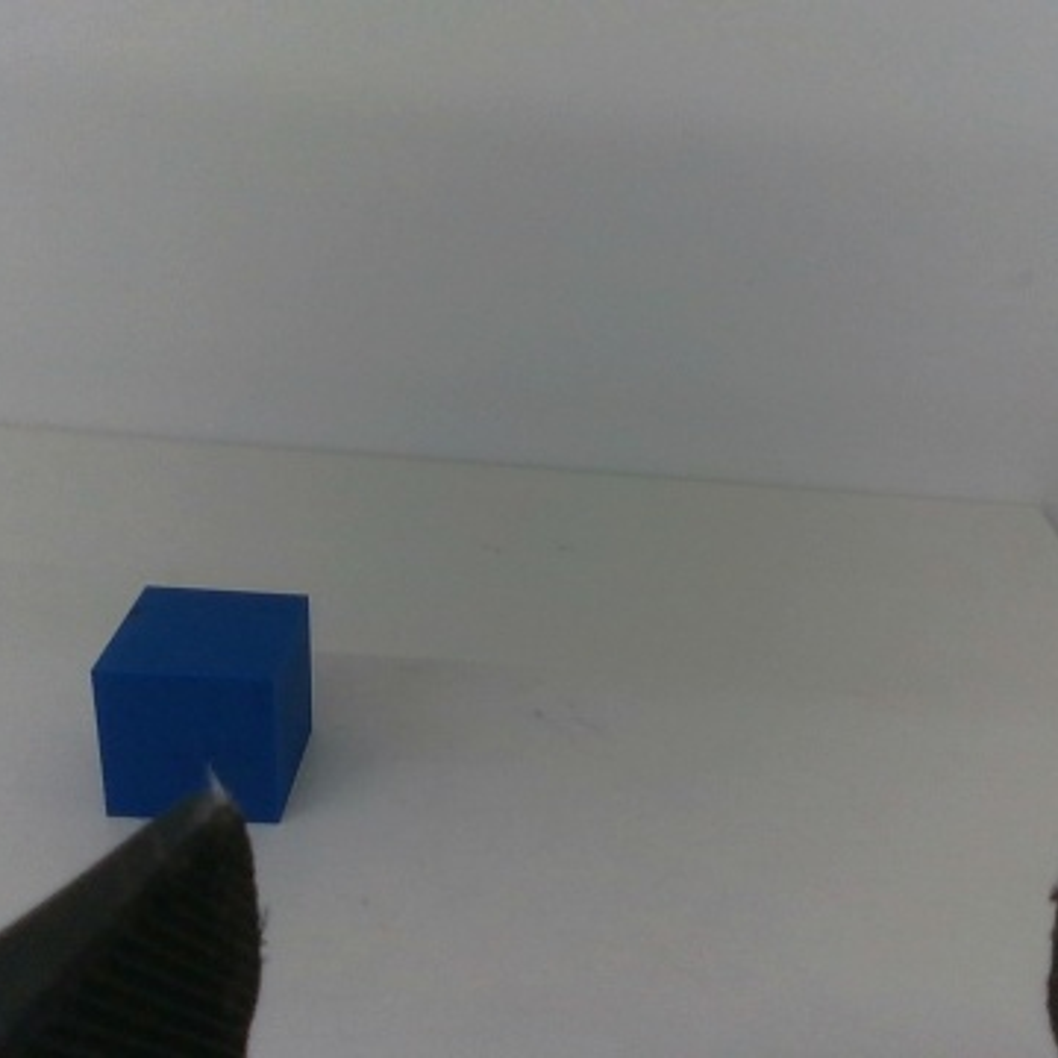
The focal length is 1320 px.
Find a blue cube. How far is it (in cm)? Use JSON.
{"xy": [204, 665], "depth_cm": 37.3}
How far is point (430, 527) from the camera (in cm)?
58.9
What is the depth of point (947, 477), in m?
0.652
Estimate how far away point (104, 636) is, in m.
0.484
